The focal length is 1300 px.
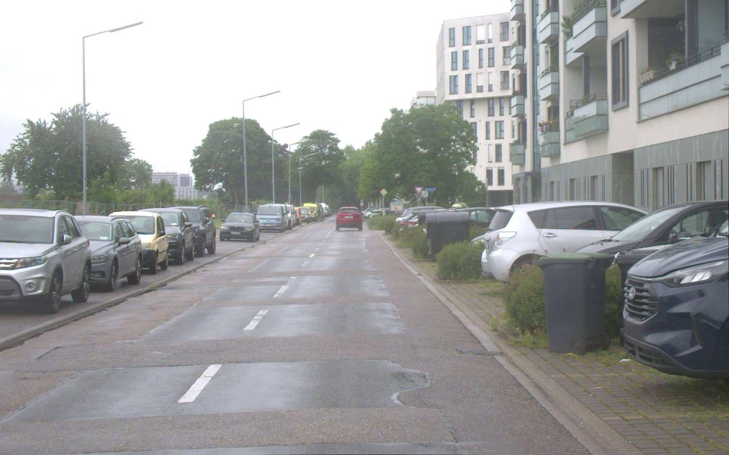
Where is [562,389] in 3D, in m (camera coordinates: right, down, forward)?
(1.77, 1.47, 11.49)

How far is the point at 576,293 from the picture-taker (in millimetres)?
13710

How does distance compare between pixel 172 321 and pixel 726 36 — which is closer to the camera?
pixel 172 321

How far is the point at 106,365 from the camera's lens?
45.3 feet

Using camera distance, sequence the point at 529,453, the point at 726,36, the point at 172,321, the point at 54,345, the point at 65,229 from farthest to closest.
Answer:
the point at 726,36
the point at 65,229
the point at 172,321
the point at 54,345
the point at 529,453

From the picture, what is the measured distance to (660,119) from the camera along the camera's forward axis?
140 ft

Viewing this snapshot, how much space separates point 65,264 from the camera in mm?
20050

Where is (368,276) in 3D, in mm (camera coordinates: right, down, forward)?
(146, 1261, 30943)

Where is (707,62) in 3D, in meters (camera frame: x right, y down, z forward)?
(10.19, -4.70, 38.34)

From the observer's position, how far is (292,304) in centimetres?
2203

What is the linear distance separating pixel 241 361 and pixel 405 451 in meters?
5.59

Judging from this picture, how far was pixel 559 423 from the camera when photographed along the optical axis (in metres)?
9.79

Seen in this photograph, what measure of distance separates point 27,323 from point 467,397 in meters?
10.1

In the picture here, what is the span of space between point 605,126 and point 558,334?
36818 millimetres

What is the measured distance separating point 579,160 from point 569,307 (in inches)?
1823

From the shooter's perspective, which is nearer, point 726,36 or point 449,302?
point 449,302

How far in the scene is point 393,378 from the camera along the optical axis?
38.4 ft

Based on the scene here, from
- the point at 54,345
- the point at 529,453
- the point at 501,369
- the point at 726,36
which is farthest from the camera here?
the point at 726,36

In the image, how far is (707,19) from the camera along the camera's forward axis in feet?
126

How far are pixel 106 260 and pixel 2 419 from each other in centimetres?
1535

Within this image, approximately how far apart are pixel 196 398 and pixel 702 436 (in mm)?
4142

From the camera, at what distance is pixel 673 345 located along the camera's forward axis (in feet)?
32.1
